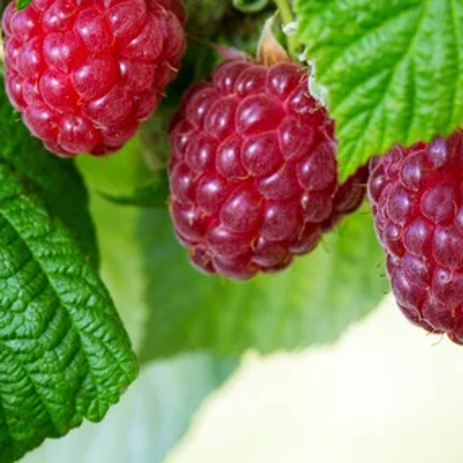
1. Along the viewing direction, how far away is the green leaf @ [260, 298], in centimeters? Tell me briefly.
Looking through the camera, the green leaf @ [260, 298] is about 25.2 centimeters away.
